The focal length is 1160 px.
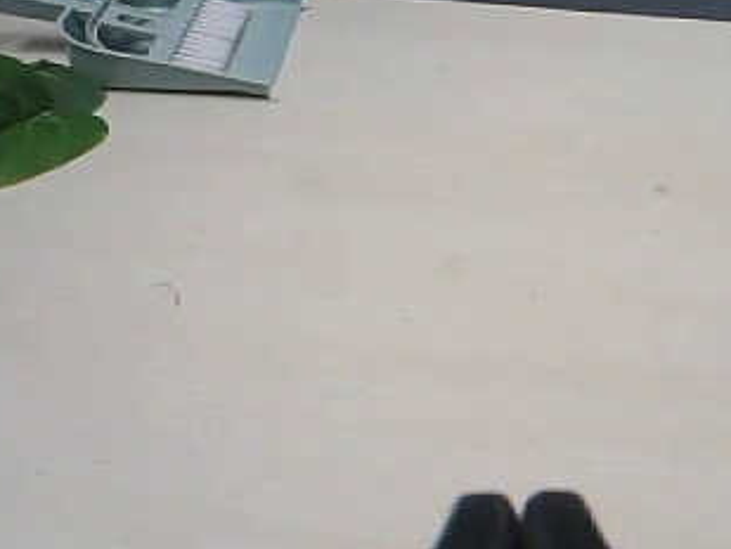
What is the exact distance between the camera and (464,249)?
1.568 ft

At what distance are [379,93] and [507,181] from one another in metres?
0.111

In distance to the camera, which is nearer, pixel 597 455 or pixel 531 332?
pixel 597 455

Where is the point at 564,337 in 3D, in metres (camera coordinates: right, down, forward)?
(0.073, 0.023, 0.425)

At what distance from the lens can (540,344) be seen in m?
0.422

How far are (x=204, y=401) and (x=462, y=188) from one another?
16.9 centimetres

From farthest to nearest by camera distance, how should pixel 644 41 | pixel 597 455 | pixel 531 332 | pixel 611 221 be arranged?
pixel 644 41
pixel 611 221
pixel 531 332
pixel 597 455

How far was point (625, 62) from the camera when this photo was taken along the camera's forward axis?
2.034 feet

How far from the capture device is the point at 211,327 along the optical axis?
444mm

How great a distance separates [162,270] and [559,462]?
188 mm

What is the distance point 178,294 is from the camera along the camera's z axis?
1.518ft

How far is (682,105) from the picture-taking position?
57.7 centimetres

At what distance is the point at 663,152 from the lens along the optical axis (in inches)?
21.13

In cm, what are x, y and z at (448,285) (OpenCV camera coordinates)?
(3.3, 0.4, 45.8)

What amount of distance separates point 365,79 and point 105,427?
27.8 centimetres

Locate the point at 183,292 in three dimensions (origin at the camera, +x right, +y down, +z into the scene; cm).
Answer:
(-7.0, 0.7, 46.4)

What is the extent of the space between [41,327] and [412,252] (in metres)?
0.144

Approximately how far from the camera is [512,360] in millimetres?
415

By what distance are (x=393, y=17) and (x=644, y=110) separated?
7.06 inches

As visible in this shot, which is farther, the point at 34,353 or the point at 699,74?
the point at 699,74

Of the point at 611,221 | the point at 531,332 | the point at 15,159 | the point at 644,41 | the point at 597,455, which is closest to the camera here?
the point at 597,455

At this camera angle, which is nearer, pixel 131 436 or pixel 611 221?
pixel 131 436

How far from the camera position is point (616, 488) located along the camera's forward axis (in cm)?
36.0
